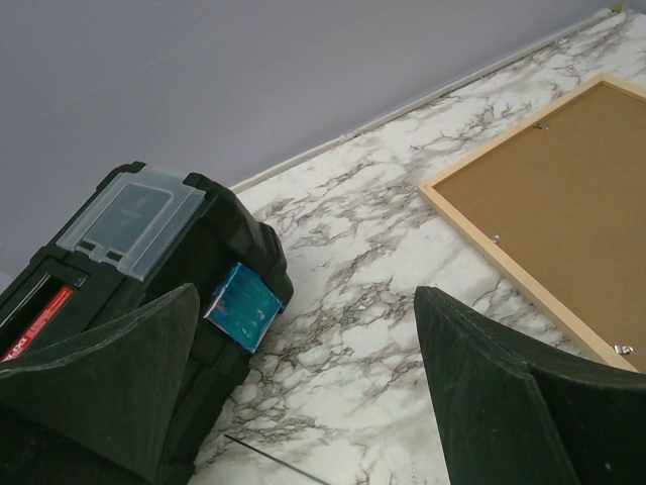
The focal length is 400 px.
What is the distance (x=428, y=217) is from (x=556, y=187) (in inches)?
6.47

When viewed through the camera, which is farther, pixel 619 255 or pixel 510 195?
pixel 510 195

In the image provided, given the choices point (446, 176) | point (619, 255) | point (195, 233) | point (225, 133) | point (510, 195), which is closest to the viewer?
point (195, 233)

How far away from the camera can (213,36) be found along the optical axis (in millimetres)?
525

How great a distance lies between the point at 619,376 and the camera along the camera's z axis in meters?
0.069

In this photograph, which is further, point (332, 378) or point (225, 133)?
point (225, 133)

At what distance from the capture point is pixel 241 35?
536mm

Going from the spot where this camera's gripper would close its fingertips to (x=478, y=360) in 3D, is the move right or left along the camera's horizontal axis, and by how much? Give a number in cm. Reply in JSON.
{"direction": "right", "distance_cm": 4.2}

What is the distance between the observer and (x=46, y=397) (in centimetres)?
6.6

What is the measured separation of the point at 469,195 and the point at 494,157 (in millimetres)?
77

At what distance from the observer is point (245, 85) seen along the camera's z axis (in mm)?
589

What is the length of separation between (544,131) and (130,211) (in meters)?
0.551

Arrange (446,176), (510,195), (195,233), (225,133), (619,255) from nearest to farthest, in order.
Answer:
(195,233)
(619,255)
(510,195)
(446,176)
(225,133)

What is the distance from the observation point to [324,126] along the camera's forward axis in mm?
690

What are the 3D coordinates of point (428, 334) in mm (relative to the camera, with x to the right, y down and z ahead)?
(35, 29, 133)

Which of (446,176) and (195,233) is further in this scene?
(446,176)

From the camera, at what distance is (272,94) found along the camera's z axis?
2.013 ft

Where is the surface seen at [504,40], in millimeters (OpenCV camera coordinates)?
(313, -362, 686)

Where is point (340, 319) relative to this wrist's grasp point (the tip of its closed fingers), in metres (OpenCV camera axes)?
(0.025, 0.072, 0.346)

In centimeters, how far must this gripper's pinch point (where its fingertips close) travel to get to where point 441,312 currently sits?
5.1

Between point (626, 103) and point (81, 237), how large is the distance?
712mm

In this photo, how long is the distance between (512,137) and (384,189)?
0.197 metres

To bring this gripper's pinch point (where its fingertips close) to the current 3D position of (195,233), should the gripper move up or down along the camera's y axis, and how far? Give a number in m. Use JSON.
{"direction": "up", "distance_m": 0.031}

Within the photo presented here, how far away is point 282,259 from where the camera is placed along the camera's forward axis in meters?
0.448

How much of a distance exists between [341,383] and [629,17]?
0.769 meters

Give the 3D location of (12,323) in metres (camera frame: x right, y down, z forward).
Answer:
(-0.288, 0.070, 0.359)

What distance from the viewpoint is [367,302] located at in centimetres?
49.9
